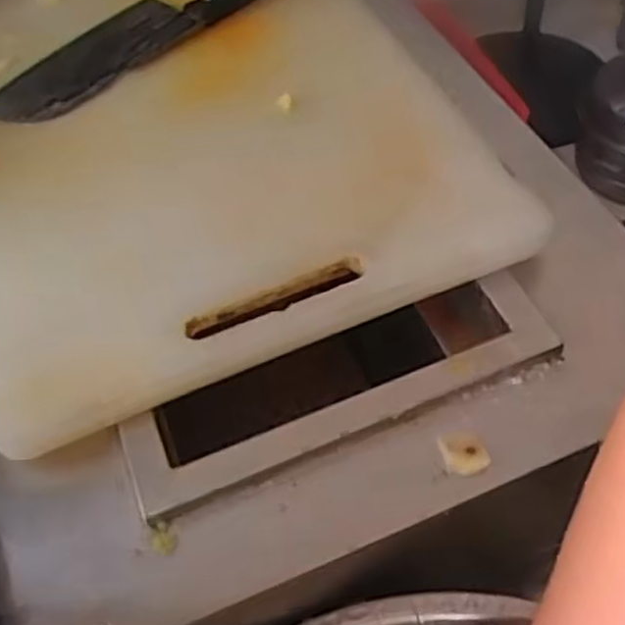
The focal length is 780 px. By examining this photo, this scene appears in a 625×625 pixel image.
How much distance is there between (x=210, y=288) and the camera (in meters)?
0.457

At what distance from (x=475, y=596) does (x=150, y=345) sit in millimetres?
222

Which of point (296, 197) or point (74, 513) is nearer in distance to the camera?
point (74, 513)

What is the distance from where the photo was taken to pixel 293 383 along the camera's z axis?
0.490 meters

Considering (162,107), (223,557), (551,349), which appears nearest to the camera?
(223,557)

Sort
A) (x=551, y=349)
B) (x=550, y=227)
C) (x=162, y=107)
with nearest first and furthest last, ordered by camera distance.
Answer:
(x=551, y=349) → (x=550, y=227) → (x=162, y=107)

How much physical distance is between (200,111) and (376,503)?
0.299 m

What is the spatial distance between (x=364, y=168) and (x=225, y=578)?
0.260m

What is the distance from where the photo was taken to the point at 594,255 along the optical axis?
1.539 ft

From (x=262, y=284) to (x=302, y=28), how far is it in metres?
0.271

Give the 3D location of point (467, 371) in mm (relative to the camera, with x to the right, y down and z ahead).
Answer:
(85, 32, 424)

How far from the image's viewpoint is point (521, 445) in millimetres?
406

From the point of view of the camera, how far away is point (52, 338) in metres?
0.440

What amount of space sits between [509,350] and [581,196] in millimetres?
132

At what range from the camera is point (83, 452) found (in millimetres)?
447

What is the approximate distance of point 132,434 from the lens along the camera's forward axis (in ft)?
1.395

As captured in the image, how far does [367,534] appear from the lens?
39.0 cm

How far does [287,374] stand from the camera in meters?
0.490

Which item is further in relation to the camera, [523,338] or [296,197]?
[296,197]

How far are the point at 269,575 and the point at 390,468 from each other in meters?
0.083

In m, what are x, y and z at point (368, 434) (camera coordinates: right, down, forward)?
(0.030, 0.065, 0.415)

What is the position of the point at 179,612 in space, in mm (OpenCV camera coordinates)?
(-63, 143, 372)

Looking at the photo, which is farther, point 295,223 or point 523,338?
point 295,223
